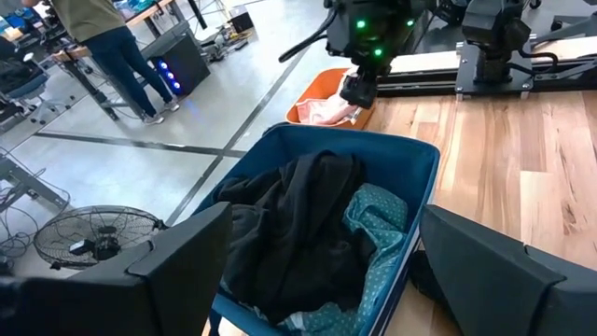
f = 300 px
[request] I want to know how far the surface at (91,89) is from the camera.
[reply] Looks like 3.25 m.
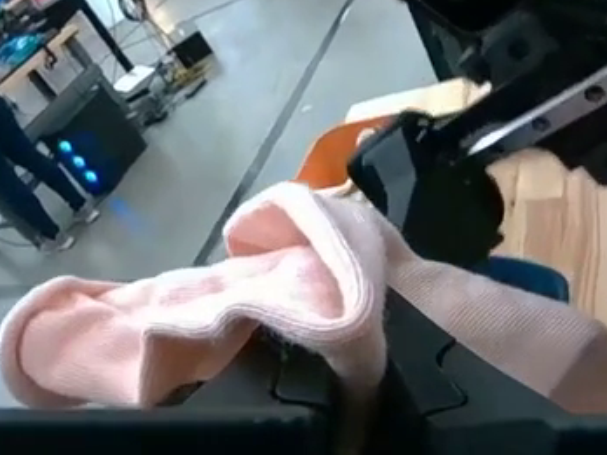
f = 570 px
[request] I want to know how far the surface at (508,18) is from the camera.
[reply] Looks like 0.19 m.
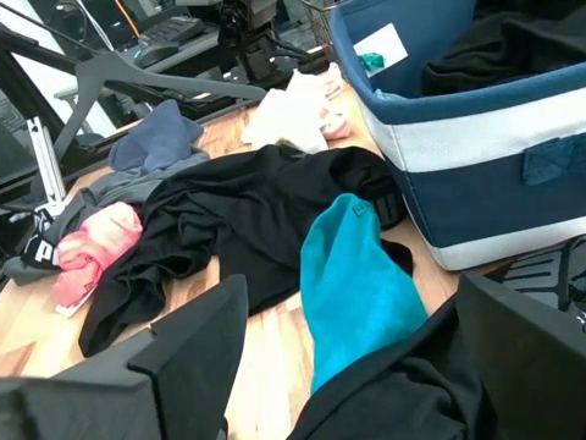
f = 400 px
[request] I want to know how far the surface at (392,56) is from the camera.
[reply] Looks like 0.39 m.
